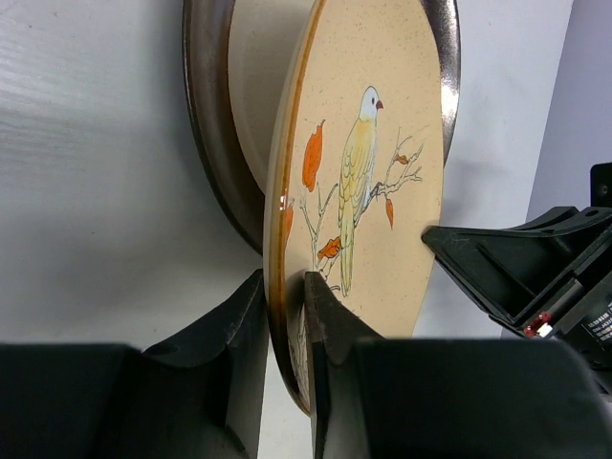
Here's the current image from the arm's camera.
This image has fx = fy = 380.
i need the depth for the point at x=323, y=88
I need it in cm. around 14.5 centimetres
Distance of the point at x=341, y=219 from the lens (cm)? around 17.5 centimetres
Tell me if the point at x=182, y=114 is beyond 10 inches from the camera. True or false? false
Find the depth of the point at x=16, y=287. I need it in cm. around 13.5 centimetres
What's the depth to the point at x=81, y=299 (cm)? around 15.2 centimetres
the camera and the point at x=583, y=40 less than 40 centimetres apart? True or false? false
